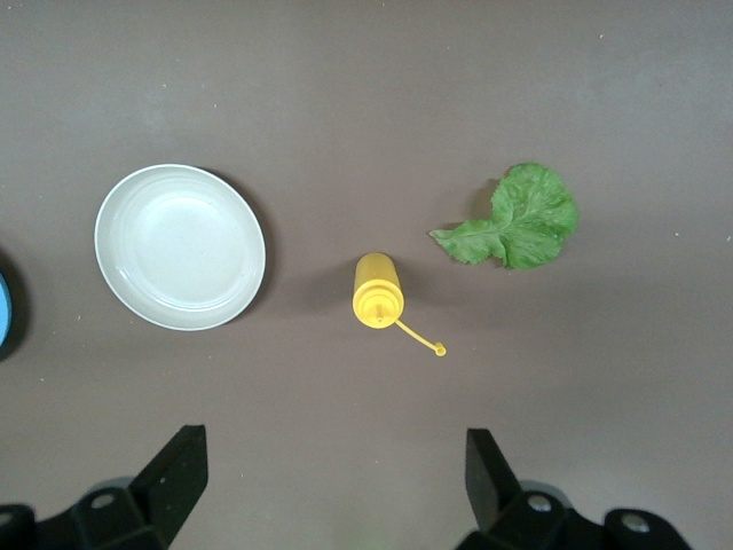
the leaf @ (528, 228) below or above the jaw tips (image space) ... Above.
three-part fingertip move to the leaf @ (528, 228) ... Right by 8 inches, up by 3 inches and forward by 14 inches.
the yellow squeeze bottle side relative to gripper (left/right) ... Right.
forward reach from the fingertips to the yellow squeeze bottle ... 10 inches.
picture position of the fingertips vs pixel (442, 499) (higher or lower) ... Higher.
